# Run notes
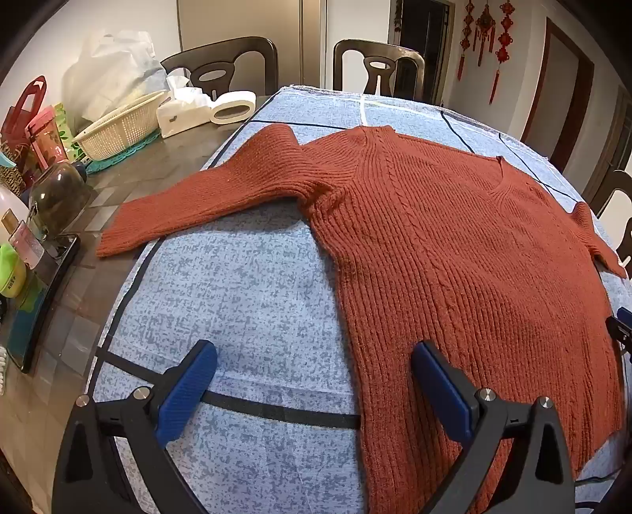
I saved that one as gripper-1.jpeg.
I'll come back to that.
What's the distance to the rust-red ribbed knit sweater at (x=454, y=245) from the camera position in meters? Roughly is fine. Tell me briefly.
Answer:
About 0.15 meters.
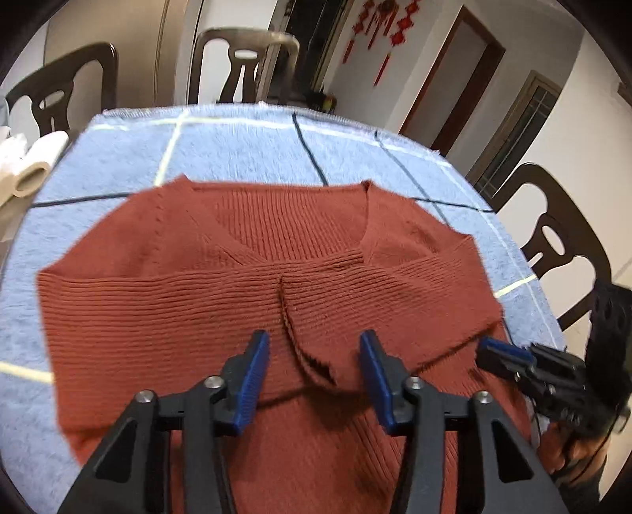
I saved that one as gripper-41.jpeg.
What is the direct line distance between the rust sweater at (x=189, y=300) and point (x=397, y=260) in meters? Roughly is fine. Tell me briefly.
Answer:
Just about 0.16 meters.
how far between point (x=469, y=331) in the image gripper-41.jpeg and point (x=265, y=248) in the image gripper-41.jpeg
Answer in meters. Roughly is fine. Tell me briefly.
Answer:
approx 0.18 meters
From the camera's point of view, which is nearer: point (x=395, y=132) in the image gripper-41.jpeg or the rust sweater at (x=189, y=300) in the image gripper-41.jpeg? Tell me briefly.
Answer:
the rust sweater at (x=189, y=300) in the image gripper-41.jpeg
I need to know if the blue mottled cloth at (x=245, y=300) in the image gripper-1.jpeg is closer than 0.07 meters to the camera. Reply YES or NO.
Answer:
NO
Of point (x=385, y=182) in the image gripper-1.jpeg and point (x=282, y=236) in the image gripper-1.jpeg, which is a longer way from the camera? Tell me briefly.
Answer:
Point (x=385, y=182) in the image gripper-1.jpeg is the more distant one.
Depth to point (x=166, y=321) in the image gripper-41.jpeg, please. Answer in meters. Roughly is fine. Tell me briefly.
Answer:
0.11 meters, roughly.
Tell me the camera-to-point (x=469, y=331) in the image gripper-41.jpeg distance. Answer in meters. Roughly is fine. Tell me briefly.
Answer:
0.17 meters or so.
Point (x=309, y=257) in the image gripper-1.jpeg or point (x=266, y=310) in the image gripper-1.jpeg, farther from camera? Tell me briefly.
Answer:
I'd go with point (x=309, y=257) in the image gripper-1.jpeg.
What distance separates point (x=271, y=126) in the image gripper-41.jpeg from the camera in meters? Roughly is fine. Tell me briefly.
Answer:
Approximately 0.29 meters.
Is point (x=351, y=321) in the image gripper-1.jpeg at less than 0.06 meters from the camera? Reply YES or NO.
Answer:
NO
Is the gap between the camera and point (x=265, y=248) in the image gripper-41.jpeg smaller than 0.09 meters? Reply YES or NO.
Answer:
NO
